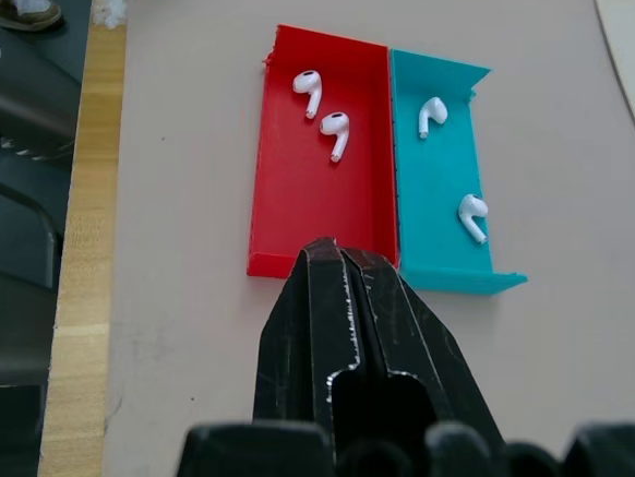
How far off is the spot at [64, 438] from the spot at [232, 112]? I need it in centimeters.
About 19.6 centimeters, straight-line.
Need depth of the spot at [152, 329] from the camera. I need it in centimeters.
That's 21.4 centimeters.
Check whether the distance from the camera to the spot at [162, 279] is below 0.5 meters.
yes
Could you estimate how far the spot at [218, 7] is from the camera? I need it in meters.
It's roughly 0.297 meters from the lens.
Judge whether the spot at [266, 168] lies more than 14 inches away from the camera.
no
